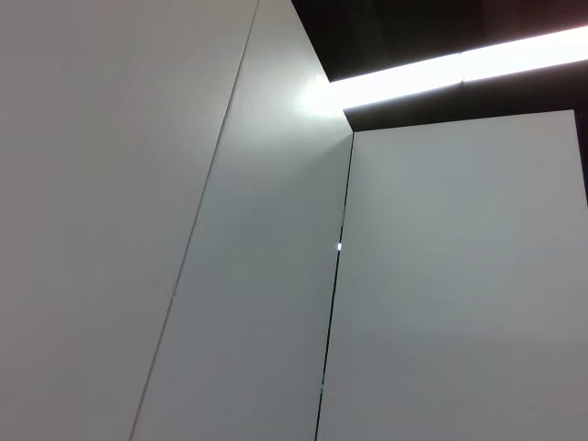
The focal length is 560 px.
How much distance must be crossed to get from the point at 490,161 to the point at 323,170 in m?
0.328

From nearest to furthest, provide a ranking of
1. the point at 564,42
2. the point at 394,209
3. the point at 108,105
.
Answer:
the point at 108,105, the point at 394,209, the point at 564,42

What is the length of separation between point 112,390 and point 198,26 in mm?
412

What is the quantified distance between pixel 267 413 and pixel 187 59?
0.493 m

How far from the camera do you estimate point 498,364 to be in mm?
921

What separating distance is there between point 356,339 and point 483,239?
298 mm

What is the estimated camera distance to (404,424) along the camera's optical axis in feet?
3.072

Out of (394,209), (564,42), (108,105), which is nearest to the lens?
(108,105)

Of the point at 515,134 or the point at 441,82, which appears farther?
the point at 441,82

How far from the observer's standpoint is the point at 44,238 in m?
0.441

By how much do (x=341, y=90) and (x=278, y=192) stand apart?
7.942 feet

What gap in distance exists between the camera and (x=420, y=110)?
356.2 cm

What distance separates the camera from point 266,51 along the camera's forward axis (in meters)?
0.834

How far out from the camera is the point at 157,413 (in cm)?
56.0

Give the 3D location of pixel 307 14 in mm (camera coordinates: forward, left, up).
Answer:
(3133, -108, 1163)

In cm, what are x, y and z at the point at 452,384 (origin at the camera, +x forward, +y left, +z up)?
(93.5, -27.3, -26.8)

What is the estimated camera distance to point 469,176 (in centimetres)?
110.5

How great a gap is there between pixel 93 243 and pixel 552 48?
2.485m

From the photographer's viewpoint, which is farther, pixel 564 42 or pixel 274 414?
pixel 564 42

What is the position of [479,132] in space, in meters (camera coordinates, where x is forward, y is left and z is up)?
(1.141, -0.387, 0.183)

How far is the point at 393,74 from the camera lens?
2.914 meters

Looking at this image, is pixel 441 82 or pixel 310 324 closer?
pixel 310 324

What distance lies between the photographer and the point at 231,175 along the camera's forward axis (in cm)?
71.8
